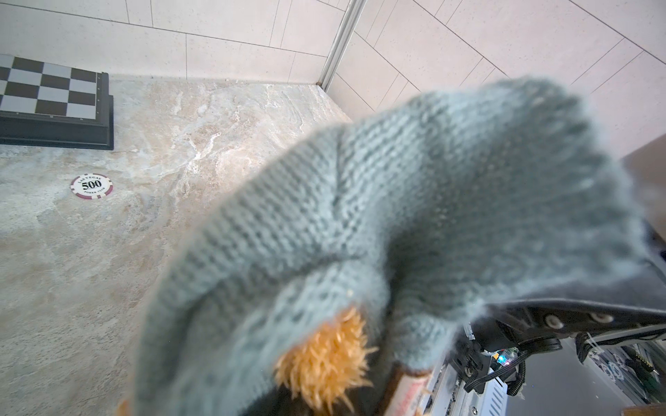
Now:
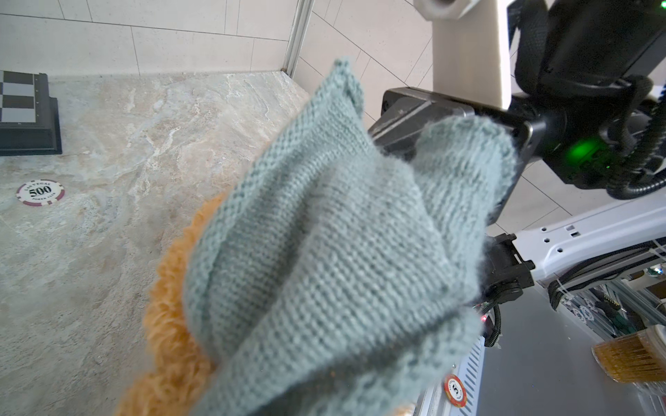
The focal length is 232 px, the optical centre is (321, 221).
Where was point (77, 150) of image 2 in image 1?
[127, 148]
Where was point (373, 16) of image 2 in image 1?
[415, 42]
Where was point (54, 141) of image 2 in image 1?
[107, 137]
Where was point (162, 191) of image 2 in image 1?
[200, 195]
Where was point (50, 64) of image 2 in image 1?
[110, 63]
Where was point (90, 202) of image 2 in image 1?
[134, 200]
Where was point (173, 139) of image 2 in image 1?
[213, 144]
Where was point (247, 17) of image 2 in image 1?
[292, 32]
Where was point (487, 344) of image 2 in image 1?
[510, 393]
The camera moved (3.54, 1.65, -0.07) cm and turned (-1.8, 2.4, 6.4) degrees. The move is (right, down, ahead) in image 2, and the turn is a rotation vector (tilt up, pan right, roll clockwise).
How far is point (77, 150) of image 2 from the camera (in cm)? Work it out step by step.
Match in image 1: (127, 148)
Lens distortion: small
With the camera's turn undone = (127, 148) rotated by (1.8, -2.4, -6.4) degrees = (100, 161)
Parallax in x = 100 − 77 = 23 px
Pixels from centre = 100 − 321 = -221 px
Depth = (focal length × move right − pixels from centre × move ahead) ÷ parallax = (232 × 3.54 − (-221) × (-0.07)) ÷ 23 = (821.28 − 15.47) ÷ 23 = 805.81 ÷ 23 = 35.0 cm
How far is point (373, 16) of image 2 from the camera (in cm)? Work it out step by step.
Match in image 1: (415, 42)
Lens distortion: small, but non-square pixels can throw off triangulation
Depth by eye ≈ 62.8 cm
